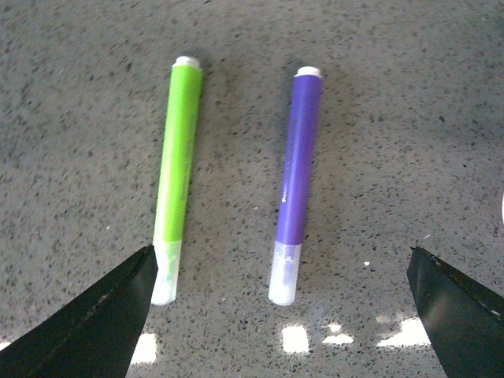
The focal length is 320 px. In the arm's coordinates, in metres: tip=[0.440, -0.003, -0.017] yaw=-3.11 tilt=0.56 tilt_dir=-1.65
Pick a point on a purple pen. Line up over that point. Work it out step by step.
Purple pen: pixel (307, 87)
Going straight down, the gripper lands at: (255, 234)
Offset right in the image ≈ 0.025 m
Offset up in the image ≈ 0.081 m
Image right, in the arm's axes = (cos(yaw), sin(yaw)) = (cos(-3.11), sin(-3.11)) = (-1.000, -0.032)
Image up, in the arm's axes = (-sin(yaw), cos(yaw)) = (0.032, -1.000)
Move = offset right × image right + offset up × image up = 0.025 × (-1.000, -0.032) + 0.081 × (0.032, -1.000) = (-0.022, -0.082) m
Target = tip + move = (0.440, -0.003) + (-0.022, -0.082) = (0.418, -0.085) m
Distance to move = √((-0.022)² + (-0.082)²) = 0.085 m
Already lined up (within 0.02 m)? 0.085 ≥ 0.02, so no
